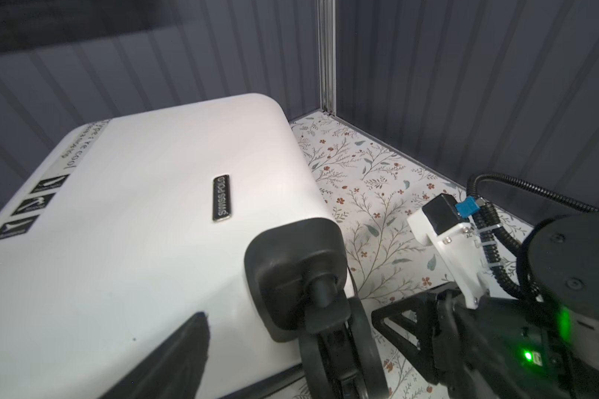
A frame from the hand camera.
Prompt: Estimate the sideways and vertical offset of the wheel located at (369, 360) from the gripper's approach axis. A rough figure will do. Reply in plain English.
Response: To line the gripper up with the wheel located at (369, 360) in its own frame, it should move 24 mm right and 54 mm down.

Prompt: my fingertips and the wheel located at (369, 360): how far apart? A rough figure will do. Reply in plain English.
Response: Distance from the claw tips to the wheel located at (369, 360) is estimated at 63 mm.

